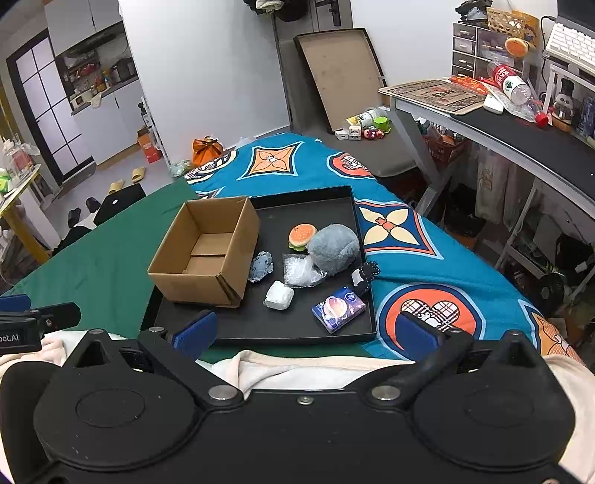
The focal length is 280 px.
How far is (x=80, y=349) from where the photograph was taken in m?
0.063

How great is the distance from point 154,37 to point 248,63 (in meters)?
0.645

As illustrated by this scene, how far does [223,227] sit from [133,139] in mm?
2542

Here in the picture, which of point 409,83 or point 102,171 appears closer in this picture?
point 409,83

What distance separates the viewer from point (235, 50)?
4.551 ft

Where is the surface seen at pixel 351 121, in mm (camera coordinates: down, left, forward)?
(-438, -164, 907)

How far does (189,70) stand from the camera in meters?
1.342

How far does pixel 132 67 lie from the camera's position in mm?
1978

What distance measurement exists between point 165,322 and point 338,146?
72.8 centimetres

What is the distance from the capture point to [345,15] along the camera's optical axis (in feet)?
2.993

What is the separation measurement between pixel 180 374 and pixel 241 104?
75.03 inches

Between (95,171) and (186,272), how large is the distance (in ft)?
9.216

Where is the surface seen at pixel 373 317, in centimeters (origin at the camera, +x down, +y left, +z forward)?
(10.8, -10.2, 39.9)

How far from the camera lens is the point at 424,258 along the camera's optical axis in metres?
0.477

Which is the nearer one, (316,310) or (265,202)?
(316,310)

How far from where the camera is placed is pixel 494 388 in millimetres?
49

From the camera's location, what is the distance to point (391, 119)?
570mm

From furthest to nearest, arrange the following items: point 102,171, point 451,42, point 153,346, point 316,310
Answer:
point 102,171 > point 451,42 > point 316,310 > point 153,346

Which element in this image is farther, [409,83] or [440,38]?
[440,38]

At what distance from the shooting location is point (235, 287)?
1.411 feet

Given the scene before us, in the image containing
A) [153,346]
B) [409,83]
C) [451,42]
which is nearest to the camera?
[153,346]

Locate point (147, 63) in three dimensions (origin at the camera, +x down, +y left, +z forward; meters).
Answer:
(-1.067, 0.933, 1.174)

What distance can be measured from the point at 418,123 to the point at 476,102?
18.4 centimetres
